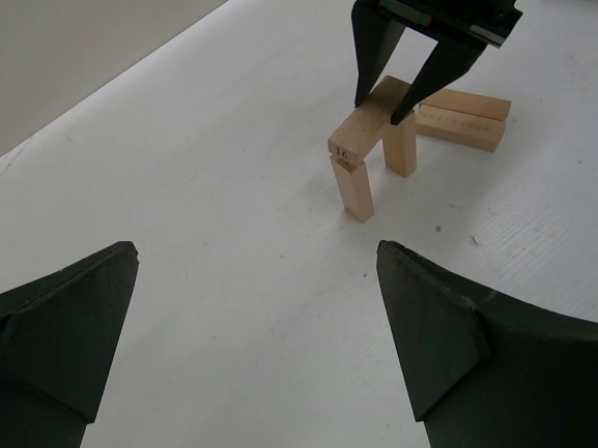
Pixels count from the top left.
sideways move needed to align with the wood block tower near (364, 129) in meters? Count right as positive. +0.073
How far are the fingers' ends from the flat plank near (463, 120) in meters? 0.290
The wood block tower near (364, 129): how far in front of the fingers, along the direction the hand points in meters? 0.139
